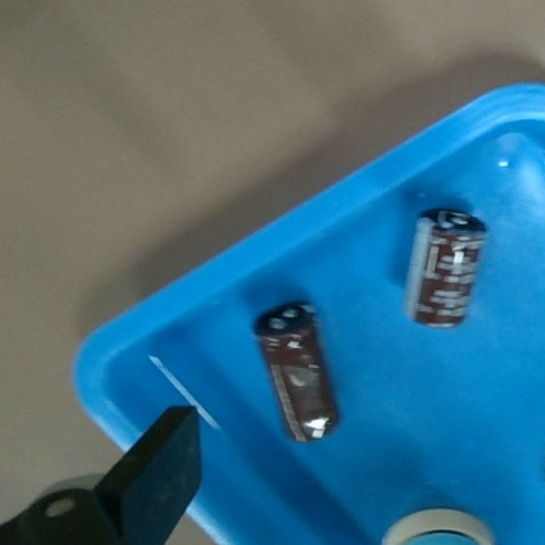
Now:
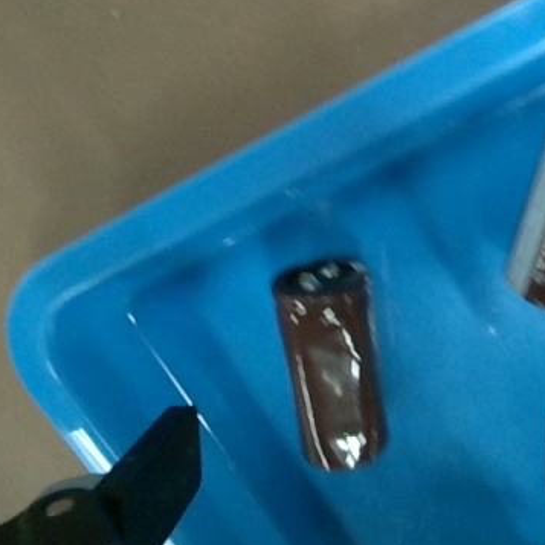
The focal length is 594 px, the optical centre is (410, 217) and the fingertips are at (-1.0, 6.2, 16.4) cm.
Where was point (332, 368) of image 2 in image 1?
[299, 377]
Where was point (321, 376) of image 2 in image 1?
[292, 383]
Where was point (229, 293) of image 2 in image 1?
[221, 334]
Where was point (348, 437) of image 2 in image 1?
[315, 419]
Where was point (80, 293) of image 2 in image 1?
[120, 352]
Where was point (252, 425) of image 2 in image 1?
[247, 420]
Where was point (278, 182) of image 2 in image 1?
[251, 269]
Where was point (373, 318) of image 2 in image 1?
[322, 340]
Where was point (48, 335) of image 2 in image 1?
[100, 380]
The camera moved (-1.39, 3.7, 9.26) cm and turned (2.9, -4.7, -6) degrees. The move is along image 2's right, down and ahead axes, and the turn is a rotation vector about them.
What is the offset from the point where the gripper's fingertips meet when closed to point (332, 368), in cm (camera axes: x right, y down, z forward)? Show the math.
Match in image 1: (299, 377)
Lens distortion: small
With the camera's turn undone = (299, 377) rotated by (-2.9, 4.7, 6) degrees = (330, 397)
Disparity in y = 397 - 368 = 29 px
Pixels from centre = 397 - 217 = 180 px
Depth = (focal length * move down - pixels from centre * move ahead) / disparity = (594 * 3.7 - 180 * 9.26) / 29 = (2197.8 - 1666.8) / 29 = 531 / 29 = 18.3 cm
Right of the camera = (x - centre x) * depth / focal length = (332 - 410) * 18.3 / 594 = -2.4 cm
Down from the camera = (y - centre y) * depth / focal length = (368 - 217) * 18.3 / 594 = 4.7 cm
From the fingertips = (right, down, depth) - fingertips = (-2.4, 4.7, 18.3) - (-1.0, 6.2, 16.4) = (-1.4, -1.5, 1.9) cm
If I closed now, would that point be between the fingertips? no
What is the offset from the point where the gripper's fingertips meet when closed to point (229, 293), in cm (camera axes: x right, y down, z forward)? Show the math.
Match in image 1: (221, 334)
Lens distortion: small
With the camera's turn undone = (221, 334) rotated by (-2.9, 4.7, 6) degrees = (259, 345)
Disparity in y = 345 - 293 = 52 px
Pixels from centre = 345 - 217 = 128 px
Depth = (focal length * move down - pixels from centre * move ahead) / disparity = (594 * 3.7 - 128 * 9.26) / 52 = (2197.8 - 1185.28) / 52 = 1012.52 / 52 = 19.5 cm
Right of the camera = (x - centre x) * depth / focal length = (229 - 410) * 19.5 / 594 = -5.9 cm
Down from the camera = (y - centre y) * depth / focal length = (293 - 217) * 19.5 / 594 = 2.5 cm
From the fingertips = (right, down, depth) - fingertips = (-5.9, 2.5, 19.5) - (-1.0, 6.2, 16.4) = (-4.9, -3.7, 3.1) cm
If I closed now, would that point be between the fingertips? no
